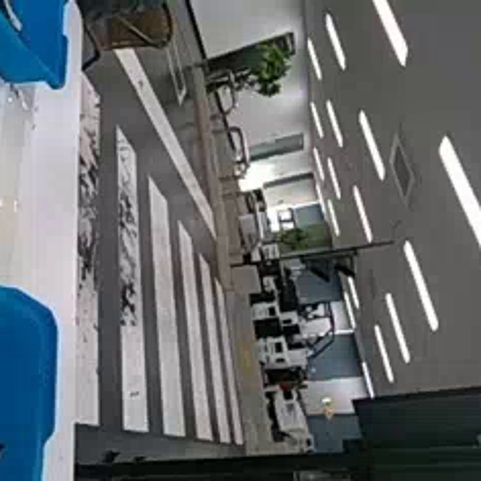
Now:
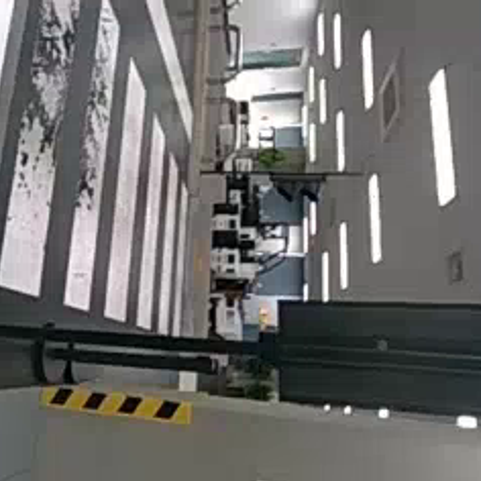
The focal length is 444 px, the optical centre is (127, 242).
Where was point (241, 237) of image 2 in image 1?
[283, 323]
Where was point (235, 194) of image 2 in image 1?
[268, 281]
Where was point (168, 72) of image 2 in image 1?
[182, 179]
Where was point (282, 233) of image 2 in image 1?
[324, 312]
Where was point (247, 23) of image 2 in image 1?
[246, 122]
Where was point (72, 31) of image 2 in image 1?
[96, 167]
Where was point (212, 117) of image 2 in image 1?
[231, 210]
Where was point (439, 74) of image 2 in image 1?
[444, 140]
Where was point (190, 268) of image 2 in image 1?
[239, 364]
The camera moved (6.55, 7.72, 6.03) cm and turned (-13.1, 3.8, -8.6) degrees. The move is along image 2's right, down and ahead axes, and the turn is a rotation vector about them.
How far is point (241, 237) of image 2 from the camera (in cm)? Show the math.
In image 1: (283, 323)
Lens distortion: small
With the camera's turn undone = (283, 323) rotated by (13.1, -3.8, 8.6) degrees = (242, 240)
Shift in y = 240 - 237 = 3 px, too small to triangulate
Depth: about 996.5 cm
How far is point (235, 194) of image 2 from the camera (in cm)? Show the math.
In image 1: (268, 281)
Lens distortion: small
With the camera's turn undone = (268, 281) rotated by (13.1, -3.8, 8.6) degrees = (237, 198)
Shift in y = 198 - 194 = 4 px, too small to triangulate
Depth: about 957.3 cm
